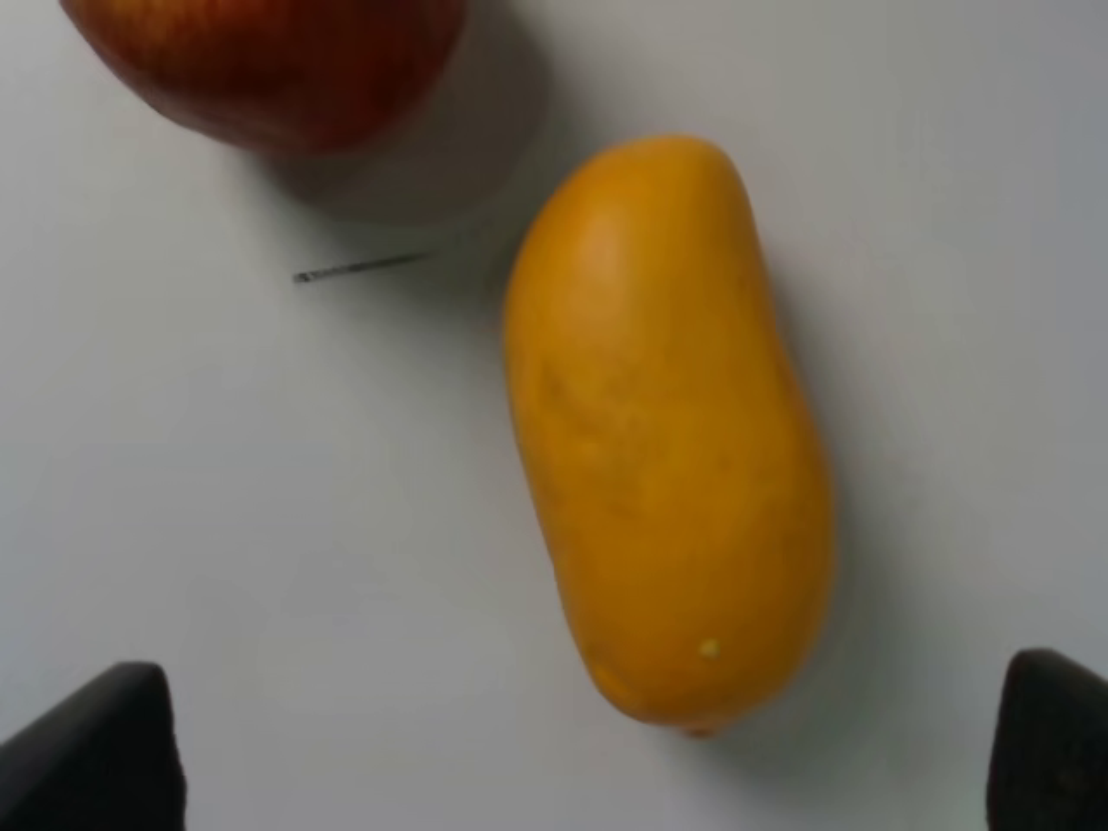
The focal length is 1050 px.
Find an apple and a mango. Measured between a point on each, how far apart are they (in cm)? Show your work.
Apple: pixel (269, 66), depth: about 19.3 cm
Mango: pixel (667, 435), depth: about 20.4 cm
Gap in the image plane: about 10.0 cm
Depth gap = 20.4 - 19.3 = 1.1 cm
Total distance = sqrt(gap in the image plane^2 + depth gap^2) = sqrt(10.0^2 + 1.1^2) = 10.1 cm
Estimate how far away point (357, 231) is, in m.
0.26
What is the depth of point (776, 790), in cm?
26.0
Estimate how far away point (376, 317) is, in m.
0.26
